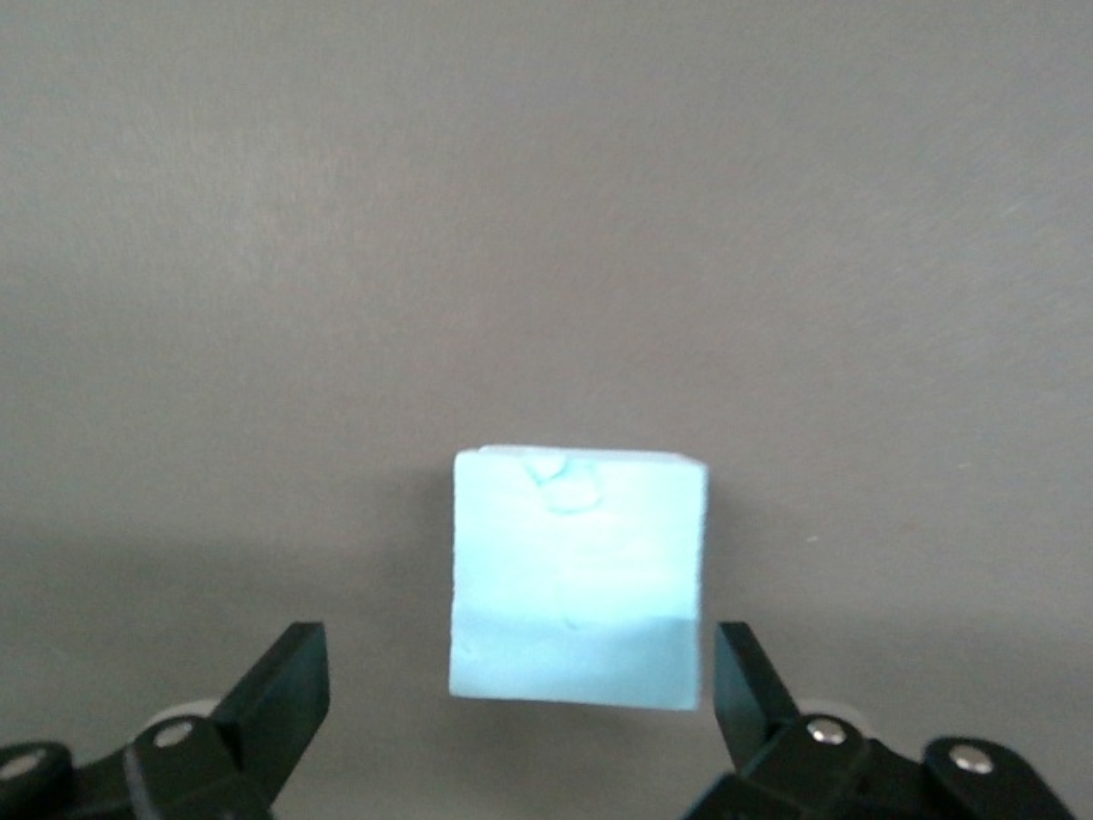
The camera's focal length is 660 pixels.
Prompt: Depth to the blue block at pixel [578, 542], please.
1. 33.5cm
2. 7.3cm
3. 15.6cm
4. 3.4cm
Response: 3

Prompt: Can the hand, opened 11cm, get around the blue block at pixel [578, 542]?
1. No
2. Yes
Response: 2

